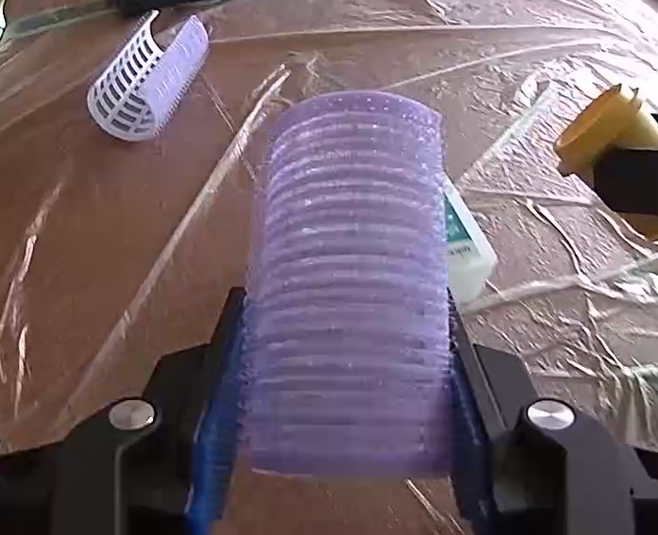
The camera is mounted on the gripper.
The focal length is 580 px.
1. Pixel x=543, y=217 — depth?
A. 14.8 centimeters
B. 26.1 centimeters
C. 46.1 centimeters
B
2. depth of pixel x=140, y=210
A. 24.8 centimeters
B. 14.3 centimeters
A
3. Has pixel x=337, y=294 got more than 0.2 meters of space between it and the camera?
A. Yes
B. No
B
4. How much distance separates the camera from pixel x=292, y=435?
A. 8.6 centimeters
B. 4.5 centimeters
A
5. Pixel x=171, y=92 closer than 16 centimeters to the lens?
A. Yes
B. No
B
